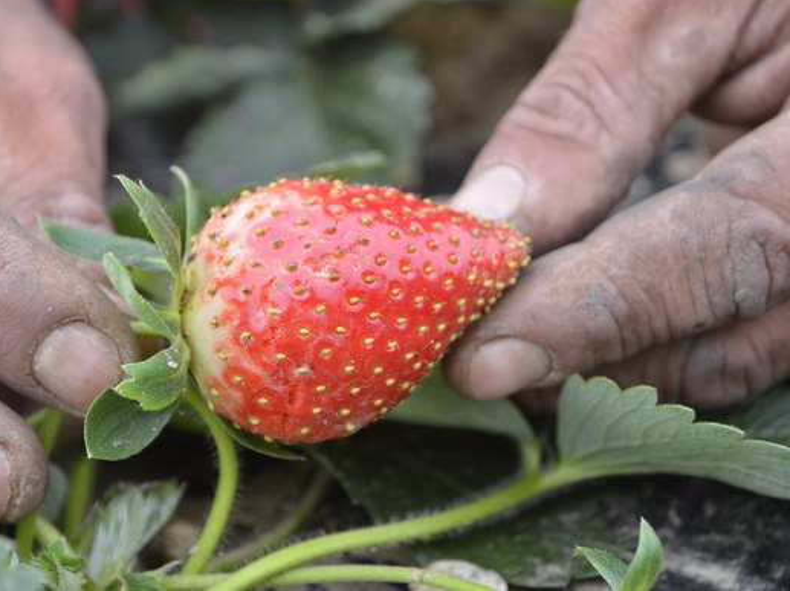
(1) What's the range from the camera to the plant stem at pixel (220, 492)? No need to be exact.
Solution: 27 centimeters
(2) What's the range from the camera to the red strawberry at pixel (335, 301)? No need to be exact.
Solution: 26 centimeters
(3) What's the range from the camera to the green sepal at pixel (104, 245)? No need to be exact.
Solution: 27 centimeters
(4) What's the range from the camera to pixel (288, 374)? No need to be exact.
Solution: 26 centimeters
